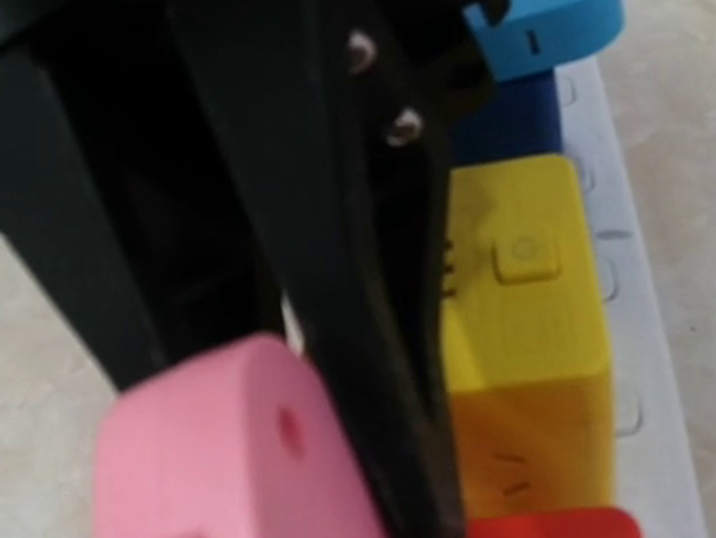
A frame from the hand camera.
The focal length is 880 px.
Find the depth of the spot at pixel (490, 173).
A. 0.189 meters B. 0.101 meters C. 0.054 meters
A
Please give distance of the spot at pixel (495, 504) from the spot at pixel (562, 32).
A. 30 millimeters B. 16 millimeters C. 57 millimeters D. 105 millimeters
D
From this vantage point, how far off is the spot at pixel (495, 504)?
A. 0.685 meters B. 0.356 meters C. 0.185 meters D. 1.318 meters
C
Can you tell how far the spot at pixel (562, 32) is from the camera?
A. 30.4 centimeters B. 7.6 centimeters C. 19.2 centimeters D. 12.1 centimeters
C
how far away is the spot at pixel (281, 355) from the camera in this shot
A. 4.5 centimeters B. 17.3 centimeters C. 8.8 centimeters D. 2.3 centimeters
C
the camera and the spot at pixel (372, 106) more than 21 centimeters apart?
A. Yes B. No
B
